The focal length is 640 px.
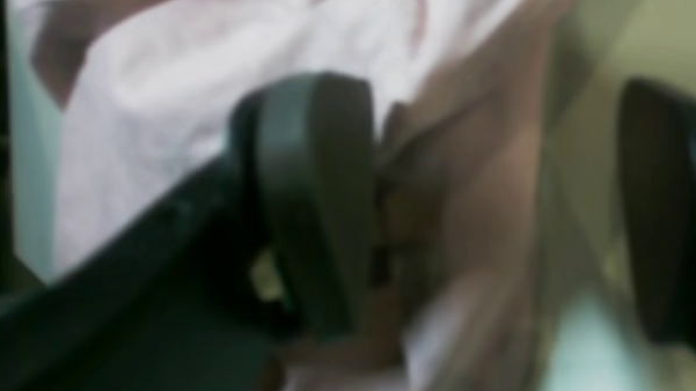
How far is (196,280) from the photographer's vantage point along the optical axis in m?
0.082

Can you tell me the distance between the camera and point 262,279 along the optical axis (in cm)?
9.4

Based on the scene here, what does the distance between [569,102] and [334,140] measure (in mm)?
80

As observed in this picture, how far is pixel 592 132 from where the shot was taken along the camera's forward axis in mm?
145

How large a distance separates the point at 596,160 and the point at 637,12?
0.118 feet

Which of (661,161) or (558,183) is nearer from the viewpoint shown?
(661,161)

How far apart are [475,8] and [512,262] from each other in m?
0.066

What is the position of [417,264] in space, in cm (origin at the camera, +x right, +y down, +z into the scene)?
(1.7, 1.7, 15.6)

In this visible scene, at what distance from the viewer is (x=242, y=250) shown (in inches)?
3.53

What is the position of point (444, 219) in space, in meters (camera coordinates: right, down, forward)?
(0.023, 0.006, 0.149)

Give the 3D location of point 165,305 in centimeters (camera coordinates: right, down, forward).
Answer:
(-1.9, 1.2, 7.6)

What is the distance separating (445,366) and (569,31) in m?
0.088

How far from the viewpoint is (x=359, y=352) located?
0.185m

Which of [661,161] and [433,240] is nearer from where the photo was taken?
[661,161]

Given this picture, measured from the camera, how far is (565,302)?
0.511 ft

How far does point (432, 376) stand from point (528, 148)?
2.42 inches

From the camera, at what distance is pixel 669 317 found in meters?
0.083

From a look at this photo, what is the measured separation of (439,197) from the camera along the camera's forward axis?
0.148 meters

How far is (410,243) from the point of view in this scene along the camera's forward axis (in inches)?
6.17

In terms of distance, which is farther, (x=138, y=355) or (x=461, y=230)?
(x=461, y=230)
